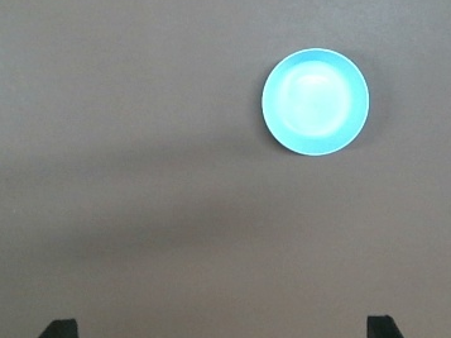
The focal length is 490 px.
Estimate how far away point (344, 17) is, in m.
0.573
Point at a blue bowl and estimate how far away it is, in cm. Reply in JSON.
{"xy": [315, 104], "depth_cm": 57.9}
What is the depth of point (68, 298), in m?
0.645
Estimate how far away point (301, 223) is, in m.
0.614
